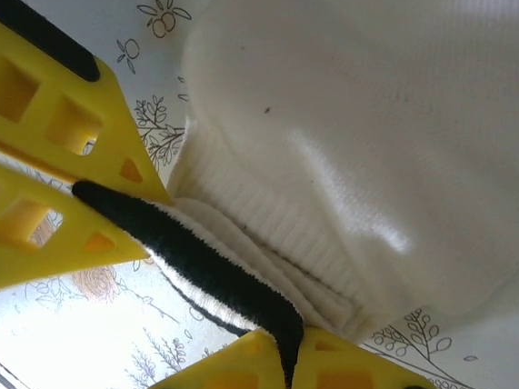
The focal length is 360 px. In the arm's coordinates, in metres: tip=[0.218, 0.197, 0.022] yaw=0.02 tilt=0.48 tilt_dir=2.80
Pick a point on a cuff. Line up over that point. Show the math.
Cuff: at (263, 239)
Going straight down, the gripper lands at: (309, 318)
Offset right in the image ≈ -0.008 m
Offset up in the image ≈ 0.028 m
Image right, in the arm's axes = (cos(yaw), sin(yaw)) = (cos(0.02), sin(0.02)) = (1.000, 0.020)
Image up, in the arm's axes = (-sin(yaw), cos(yaw)) = (-0.020, 1.000)
Move = offset right × image right + offset up × image up = -0.008 × (1.000, 0.020) + 0.028 × (-0.020, 1.000) = (-0.009, 0.028) m
New position = tip + move = (0.218, 0.197) + (-0.009, 0.028) = (0.209, 0.225) m
Distance to move = √((-0.009)² + 0.028²) = 0.029 m
Lined up before the move (within 0.02 m)? 0.029 ≥ 0.02, so no
